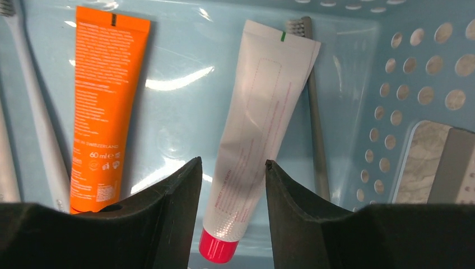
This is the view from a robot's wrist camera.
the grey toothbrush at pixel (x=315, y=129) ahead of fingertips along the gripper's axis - 3.5 cm
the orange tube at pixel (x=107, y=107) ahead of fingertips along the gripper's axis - 2.7 cm
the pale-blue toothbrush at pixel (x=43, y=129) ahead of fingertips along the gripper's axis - 2.7 cm
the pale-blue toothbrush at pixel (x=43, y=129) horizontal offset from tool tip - left by 13.2 cm
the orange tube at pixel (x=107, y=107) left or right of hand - left
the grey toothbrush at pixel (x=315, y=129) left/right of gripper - right
